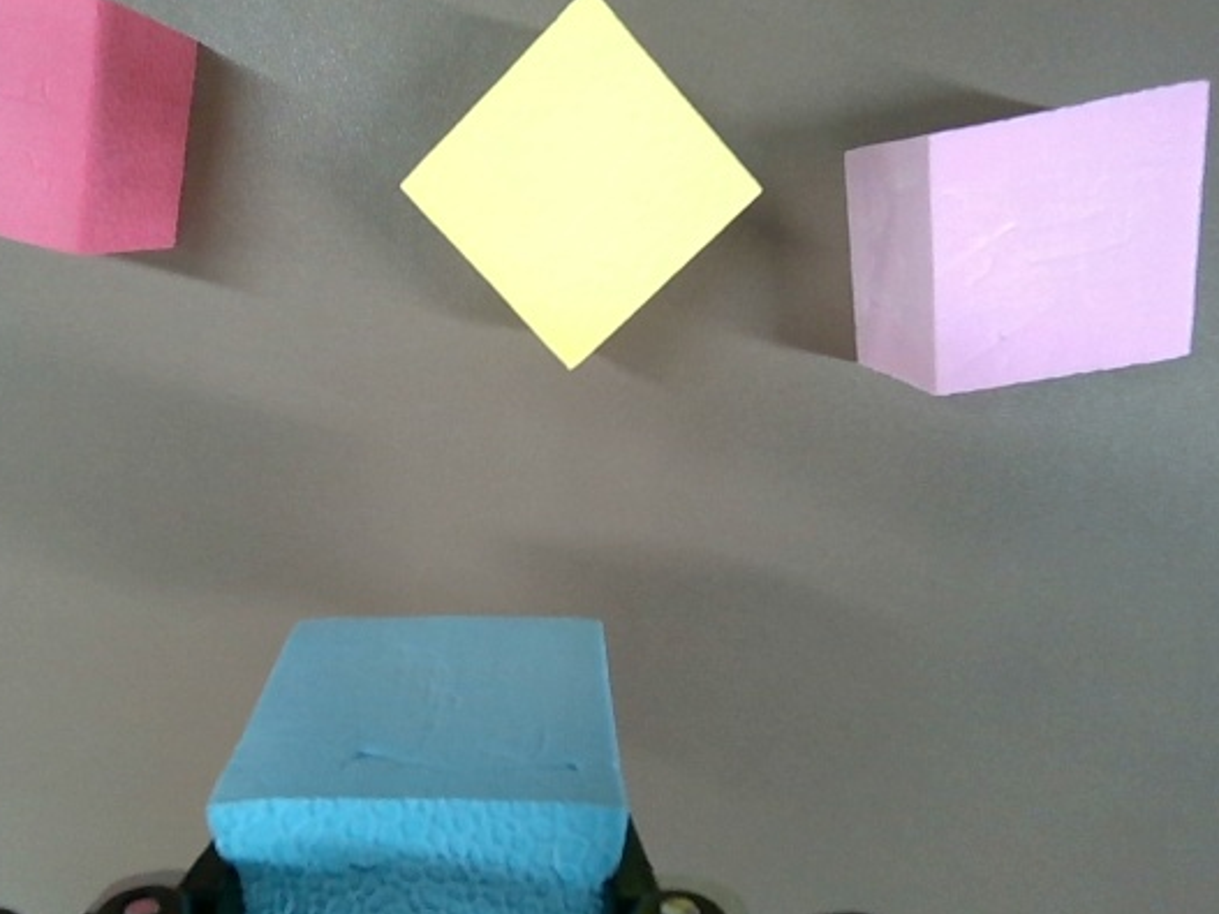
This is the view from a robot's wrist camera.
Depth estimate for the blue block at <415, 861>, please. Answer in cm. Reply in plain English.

The camera depth at the blue block at <415, 861> is 12.5 centimeters.

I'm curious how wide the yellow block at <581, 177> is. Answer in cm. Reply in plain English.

The estimated width of the yellow block at <581, 177> is 6.0 centimeters.

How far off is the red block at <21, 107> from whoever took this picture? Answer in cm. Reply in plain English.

The distance from the camera to the red block at <21, 107> is 21.4 centimeters.

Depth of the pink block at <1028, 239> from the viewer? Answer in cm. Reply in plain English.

The pink block at <1028, 239> has a depth from the camera of 20.9 centimeters.

